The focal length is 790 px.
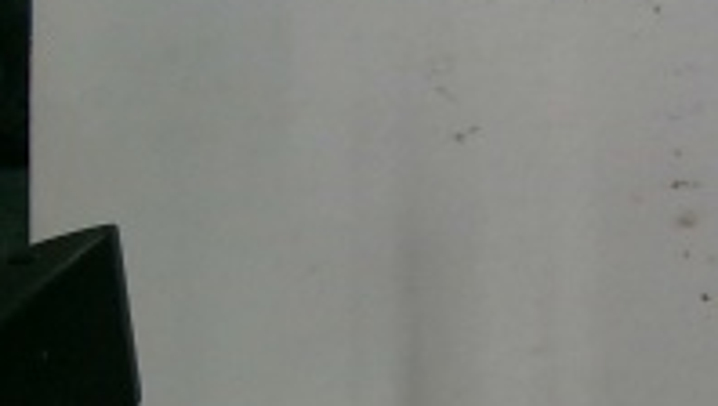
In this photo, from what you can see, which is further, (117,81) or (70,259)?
(117,81)

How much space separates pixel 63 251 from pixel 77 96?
15.3 cm

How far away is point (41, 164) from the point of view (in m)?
0.230

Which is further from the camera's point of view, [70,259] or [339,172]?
[339,172]

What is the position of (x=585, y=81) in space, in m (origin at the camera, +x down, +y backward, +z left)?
(-0.035, -0.224, -0.066)

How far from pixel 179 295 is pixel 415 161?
0.075 metres

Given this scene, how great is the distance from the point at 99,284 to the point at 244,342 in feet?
0.429

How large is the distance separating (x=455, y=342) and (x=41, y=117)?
132mm

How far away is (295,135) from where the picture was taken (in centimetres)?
22.7

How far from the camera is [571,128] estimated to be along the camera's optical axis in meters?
0.222

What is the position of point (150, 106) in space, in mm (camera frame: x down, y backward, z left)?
(-27, -230, 58)

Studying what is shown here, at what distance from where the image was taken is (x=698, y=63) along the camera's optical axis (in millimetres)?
223

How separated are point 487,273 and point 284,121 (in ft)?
0.235

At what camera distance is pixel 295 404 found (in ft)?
0.711

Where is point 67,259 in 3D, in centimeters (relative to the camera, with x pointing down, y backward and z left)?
(0.6, -8.8, 3.1)

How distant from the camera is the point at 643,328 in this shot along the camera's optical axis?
214mm

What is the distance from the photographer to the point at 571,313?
0.707ft

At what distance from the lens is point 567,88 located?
0.224 metres

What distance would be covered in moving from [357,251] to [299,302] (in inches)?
0.83

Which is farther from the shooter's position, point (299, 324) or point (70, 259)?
point (299, 324)

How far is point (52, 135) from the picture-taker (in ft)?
0.758
